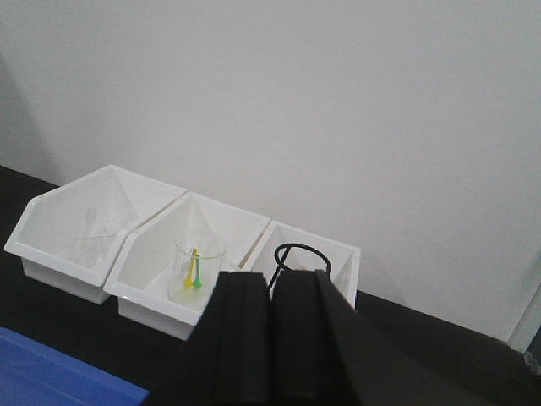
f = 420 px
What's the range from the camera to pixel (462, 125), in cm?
63.9 cm
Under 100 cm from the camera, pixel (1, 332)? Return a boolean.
True
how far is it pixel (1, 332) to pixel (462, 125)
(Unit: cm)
67.3 cm
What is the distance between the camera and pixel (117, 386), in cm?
45.0 cm
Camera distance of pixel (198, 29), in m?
0.701 m
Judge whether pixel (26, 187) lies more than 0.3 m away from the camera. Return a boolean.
True
